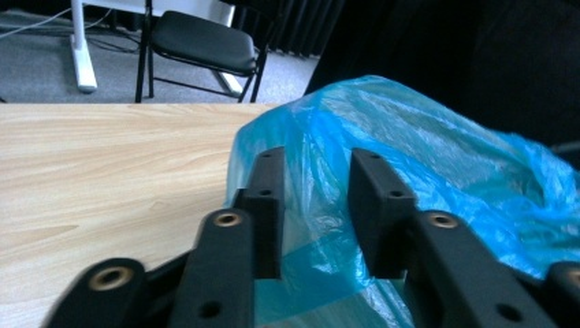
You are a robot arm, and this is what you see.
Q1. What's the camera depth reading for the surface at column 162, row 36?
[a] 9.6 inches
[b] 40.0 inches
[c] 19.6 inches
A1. [b] 40.0 inches

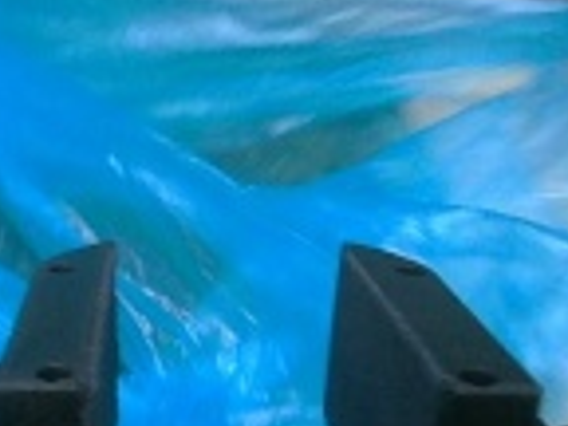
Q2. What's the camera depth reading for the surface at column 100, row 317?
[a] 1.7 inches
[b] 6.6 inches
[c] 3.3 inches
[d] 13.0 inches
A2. [c] 3.3 inches

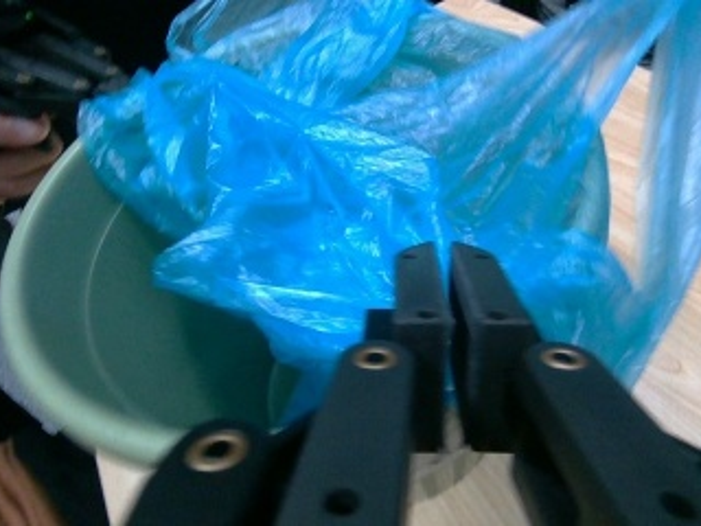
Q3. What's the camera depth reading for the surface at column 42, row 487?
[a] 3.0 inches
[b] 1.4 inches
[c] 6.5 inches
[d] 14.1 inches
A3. [d] 14.1 inches

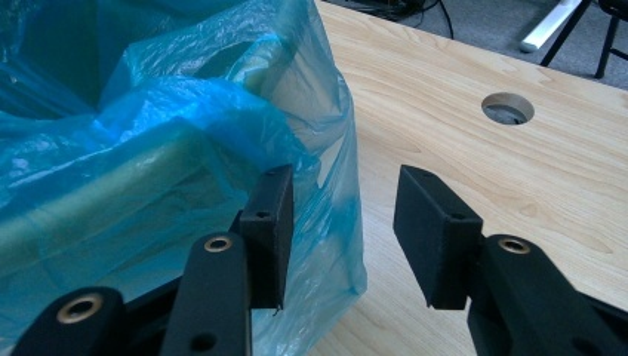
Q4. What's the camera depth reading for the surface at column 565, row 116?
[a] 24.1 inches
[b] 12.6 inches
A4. [b] 12.6 inches

